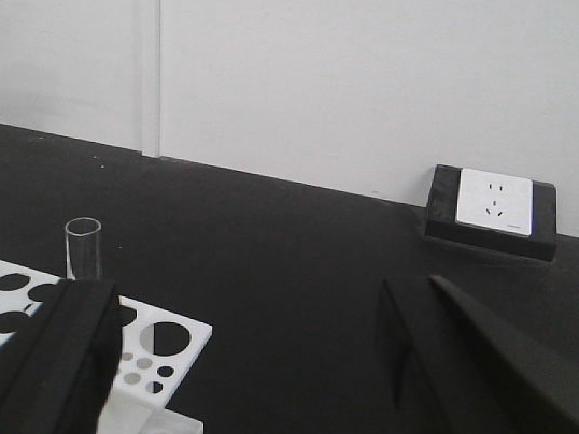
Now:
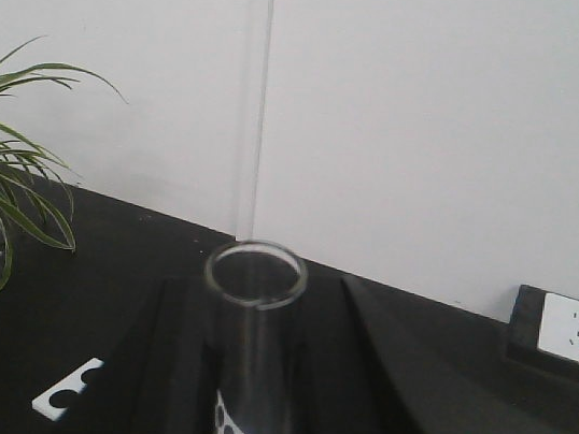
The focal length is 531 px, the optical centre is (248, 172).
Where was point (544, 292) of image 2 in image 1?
[459, 169]
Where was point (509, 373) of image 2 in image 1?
[429, 248]
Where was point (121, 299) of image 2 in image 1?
[4, 214]
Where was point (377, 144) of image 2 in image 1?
[285, 29]
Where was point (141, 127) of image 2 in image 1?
[21, 35]
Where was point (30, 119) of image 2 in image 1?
out of view
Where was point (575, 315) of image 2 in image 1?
[490, 186]
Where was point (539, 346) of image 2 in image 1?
[457, 219]
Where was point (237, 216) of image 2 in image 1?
[141, 129]
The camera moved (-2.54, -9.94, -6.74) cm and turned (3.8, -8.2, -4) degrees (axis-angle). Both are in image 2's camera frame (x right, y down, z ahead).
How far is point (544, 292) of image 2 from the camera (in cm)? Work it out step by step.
Same point in image 1: (459, 169)
Lens distortion: small
Without the rotation = (459, 169) rotated by (-3.8, 8.2, 4) degrees = (552, 224)
Shift in y = 224 - 292 = -68 px
Pixels from centre = 224 - 172 = 52 px
Depth = (focal length * move down - pixels from centre * move ahead) / shift = (531 * (-9.94) - 52 * (-6.74)) / (-68) = (-5278.14 - (-350.48)) / (-68) = -4927.66 / (-68) = 72.5 cm
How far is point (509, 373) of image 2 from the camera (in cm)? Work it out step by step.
Same point in image 1: (429, 248)
Lens distortion: small
Without the rotation = (429, 248) rotated by (-3.8, 8.2, 4) degrees = (514, 307)
Shift in y = 307 - 373 = -66 px
Pixels from centre = 307 - 172 = 135 px
Depth = (focal length * move down - pixels from centre * move ahead) / shift = (531 * (-9.94) - 135 * (-6.74)) / (-66) = (-5278.14 - (-909.9)) / (-66) = -4368.24 / (-66) = 66.2 cm
